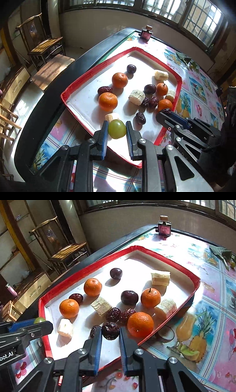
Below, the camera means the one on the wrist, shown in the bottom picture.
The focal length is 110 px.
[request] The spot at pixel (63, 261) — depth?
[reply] 107 cm
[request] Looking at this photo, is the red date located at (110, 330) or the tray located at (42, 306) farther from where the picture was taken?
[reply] the tray
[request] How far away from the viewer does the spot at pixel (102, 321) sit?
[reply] 18 cm
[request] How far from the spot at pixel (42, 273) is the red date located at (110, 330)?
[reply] 163 cm
